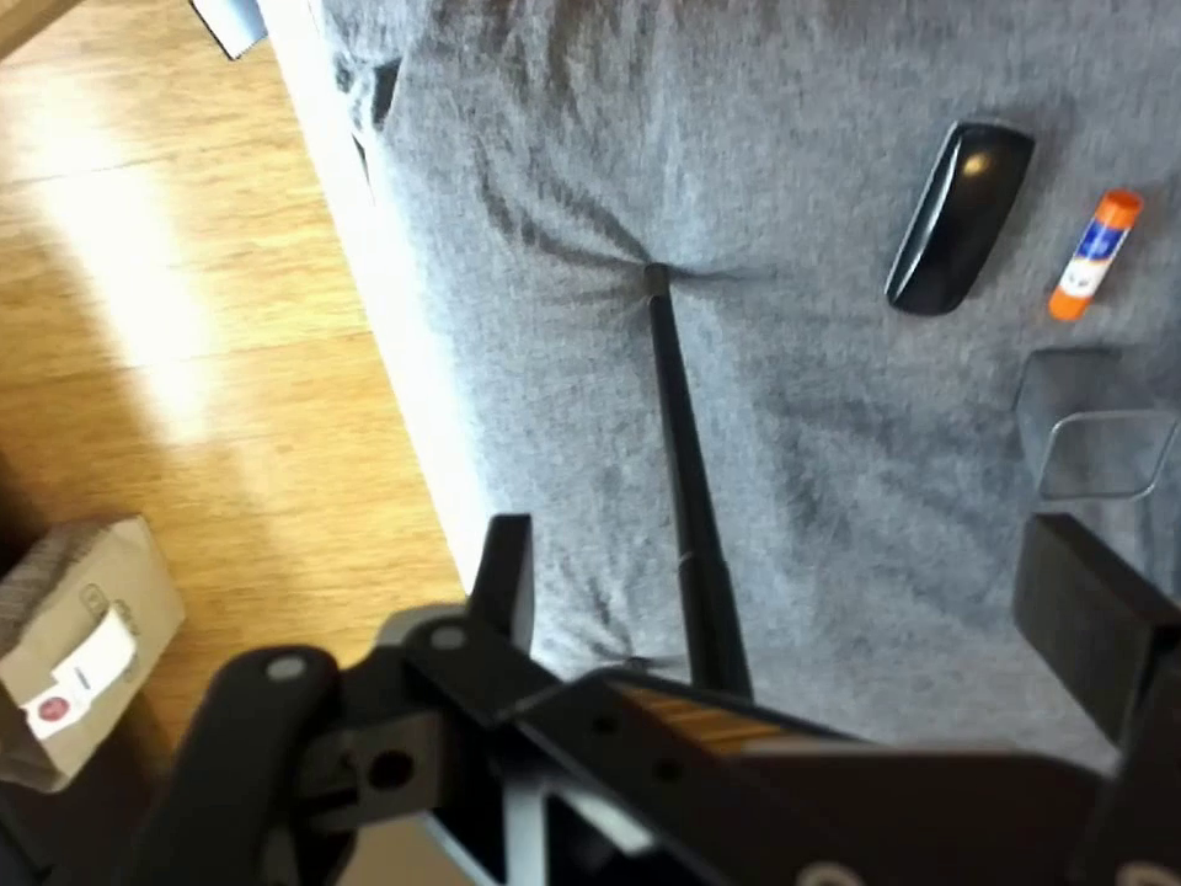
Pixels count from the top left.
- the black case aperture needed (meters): 0.067
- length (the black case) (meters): 0.154
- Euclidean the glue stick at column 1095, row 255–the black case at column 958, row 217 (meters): 0.117
